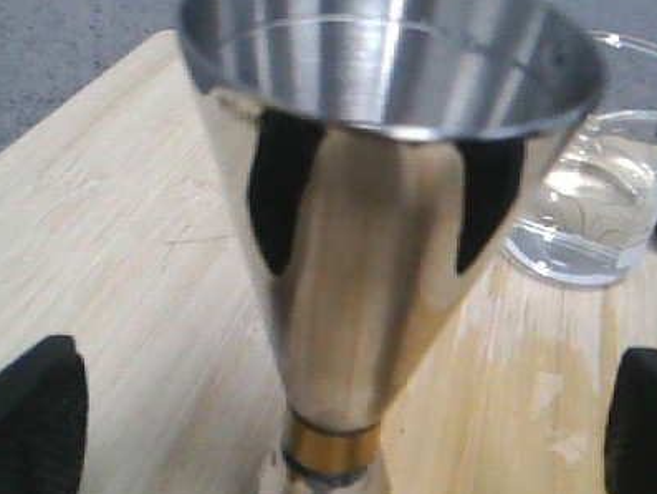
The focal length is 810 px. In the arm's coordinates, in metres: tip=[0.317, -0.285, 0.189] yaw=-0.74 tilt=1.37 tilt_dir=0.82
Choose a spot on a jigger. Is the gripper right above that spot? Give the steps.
Jigger: at (371, 201)
Spot straight below the gripper: (347, 431)
Gap right in the picture ≈ -0.003 m
Gap up in the picture ≈ -0.019 m (measured in the arm's xy plane; from this camera angle, the point appears above the landing spot)
Picture right, in the arm's axes = (cos(yaw), sin(yaw)) = (cos(-0.74), sin(-0.74)) = (0.738, -0.674)
Picture up, in the arm's axes = (-sin(yaw), cos(yaw)) = (0.674, 0.738)
Move = gap right × picture right + gap up × picture up = -0.003 × (0.738, -0.674) + (-0.019) × (0.674, 0.738) = (-0.015, -0.012) m
Target = tip + move = (0.317, -0.285) + (-0.015, -0.012) = (0.302, -0.297) m
Distance to move = √((-0.015)² + (-0.012)²) = 0.019 m
Lined up (within 0.02 m)? 0.019 < 0.02, so yes
